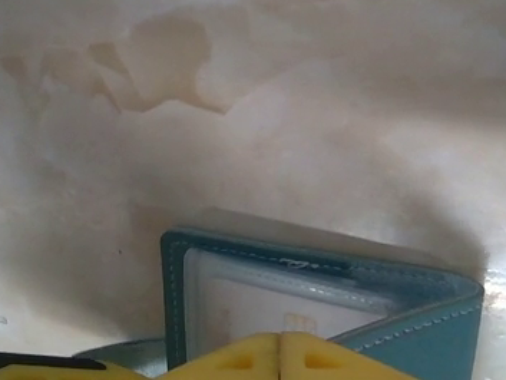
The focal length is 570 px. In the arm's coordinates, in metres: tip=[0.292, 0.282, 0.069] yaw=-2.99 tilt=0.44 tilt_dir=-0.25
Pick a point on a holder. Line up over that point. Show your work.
Holder: pixel (437, 333)
Where the gripper would land: (372, 225)
Gap right in the image ≈ 0.020 m
Gap up in the image ≈ -0.016 m
Image right, in the arm's axes = (cos(yaw), sin(yaw)) = (cos(-2.99), sin(-2.99)) = (-0.989, -0.151)
Image up, in the arm's axes = (-sin(yaw), cos(yaw)) = (0.151, -0.989)
Move = gap right × image right + gap up × image up = 0.020 × (-0.989, -0.151) + (-0.016) × (0.151, -0.989) = (-0.022, 0.013) m
New position = tip + move = (0.292, 0.282) + (-0.022, 0.013) = (0.270, 0.295) m
Length of the move = √((-0.022)² + 0.013²) = 0.026 m
Lined up before the move (within 0.02 m)? 0.026 ≥ 0.02, so no
